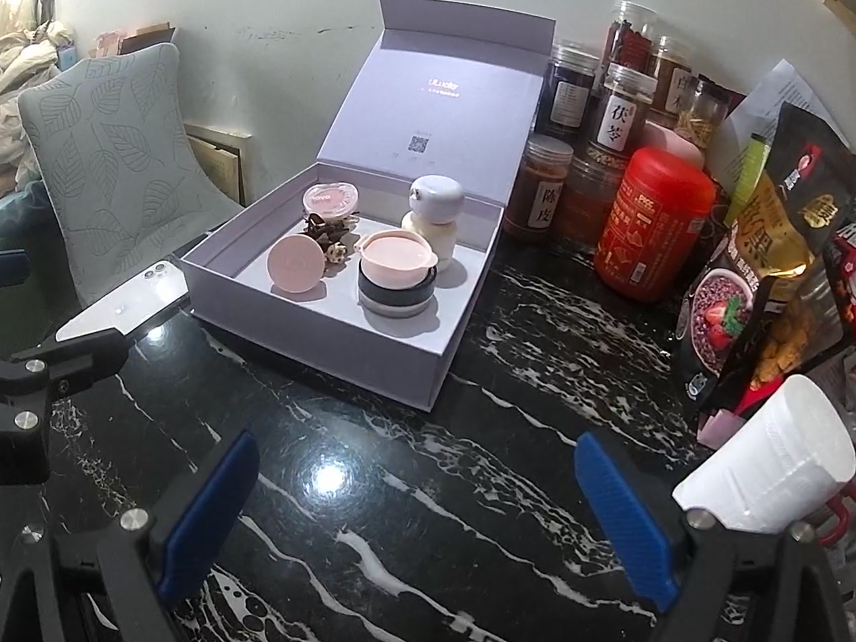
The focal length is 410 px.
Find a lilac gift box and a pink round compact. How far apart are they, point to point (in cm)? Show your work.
Lilac gift box: at (444, 95), depth ~ 43.7 cm
Pink round compact: at (293, 263), depth ~ 34.5 cm
Offset in the image plane ~ 25.3 cm
Depth offset = 43.7 - 34.5 = 9.2 cm
Straight-line distance = sqrt(offset in the image plane**2 + depth offset**2) = sqrt(25.3**2 + 9.2**2) = 26.9 cm
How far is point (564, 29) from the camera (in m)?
0.454
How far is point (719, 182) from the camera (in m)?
0.412
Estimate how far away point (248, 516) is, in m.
0.218
